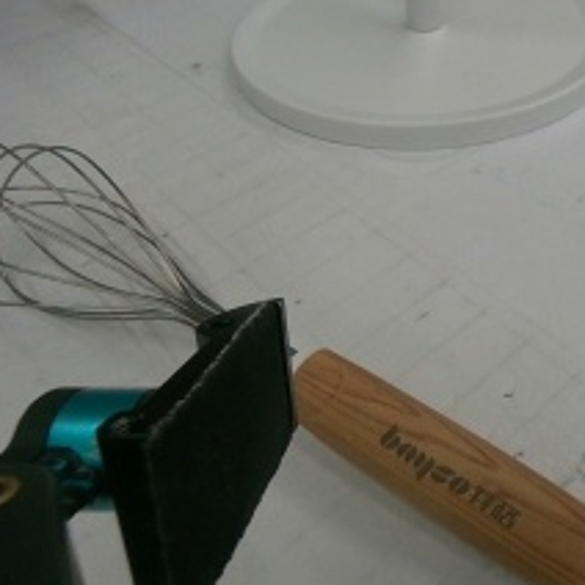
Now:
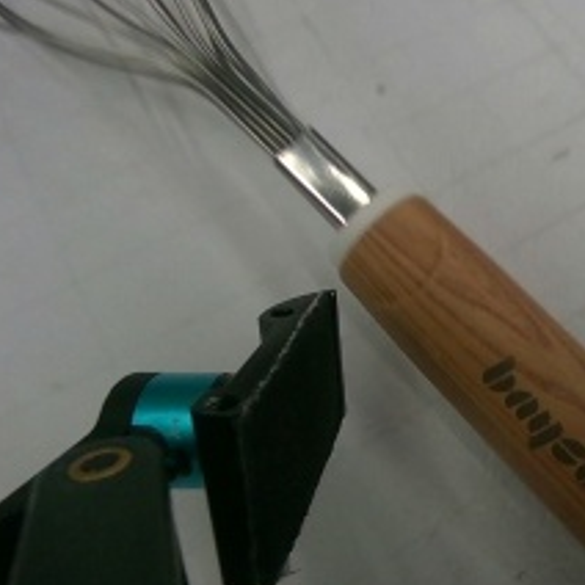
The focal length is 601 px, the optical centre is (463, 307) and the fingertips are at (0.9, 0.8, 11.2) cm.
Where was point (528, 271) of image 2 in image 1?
[413, 388]
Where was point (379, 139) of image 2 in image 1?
[300, 330]
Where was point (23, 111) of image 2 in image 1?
[51, 361]
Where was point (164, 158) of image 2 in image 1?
[154, 369]
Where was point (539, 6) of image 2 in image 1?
[395, 234]
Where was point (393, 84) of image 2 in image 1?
[305, 297]
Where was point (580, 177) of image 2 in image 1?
[438, 326]
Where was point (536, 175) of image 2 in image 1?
[409, 331]
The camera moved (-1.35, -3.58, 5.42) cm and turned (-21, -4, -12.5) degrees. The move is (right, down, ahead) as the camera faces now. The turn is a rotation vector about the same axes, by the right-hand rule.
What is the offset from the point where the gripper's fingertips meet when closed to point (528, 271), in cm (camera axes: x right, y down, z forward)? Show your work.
Same point in image 1: (413, 388)
Lens distortion: small
With the camera's turn undone = (413, 388) rotated by (21, 4, 12.5) degrees = (462, 158)
Parallax in y = 158 − 271 = -113 px
Pixels from centre = 158 − 307 = -149 px
Depth = (focal length × move down − pixels from centre × move ahead) / parallax = (601 × (-3.58) − (-149) × 5.42) / (-113) = (-2151.58 − (-807.58)) / (-113) = -1344 / (-113) = 11.9 cm
Right of the camera = (x − centre x) × depth / focal length = (528 − 463) × 11.9 / 601 = 1.3 cm
Down from the camera = (y − centre y) × depth / focal length = (271 − 307) × 11.9 / 601 = -0.7 cm
Offset = (right, down, depth) − fingertips = (1.3, -0.7, 11.9) − (0.9, 0.8, 11.2) = (0.4, -1.5, 0.7) cm
Between the fingers? maybe
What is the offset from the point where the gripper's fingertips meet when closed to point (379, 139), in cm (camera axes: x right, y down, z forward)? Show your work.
Same point in image 1: (300, 330)
Lens distortion: small
With the camera's turn undone = (300, 330) rotated by (21, 4, 12.5) degrees = (359, 71)
Parallax in y = 71 − 139 = -68 px
Pixels from centre = 71 − 307 = -236 px
Depth = (focal length × move down − pixels from centre × move ahead) / parallax = (601 × (-3.58) − (-236) × 5.42) / (-68) = (-2151.58 − (-1279.12)) / (-68) = -872.46 / (-68) = 12.8 cm
Right of the camera = (x − centre x) × depth / focal length = (379 − 463) × 12.8 / 601 = -1.8 cm
Down from the camera = (y − centre y) × depth / focal length = (139 − 307) × 12.8 / 601 = -3.6 cm
Offset = (right, down, depth) − fingertips = (-1.8, -3.6, 12.8) − (0.9, 0.8, 11.2) = (-2.7, -4.4, 1.6) cm
Between the fingers? no
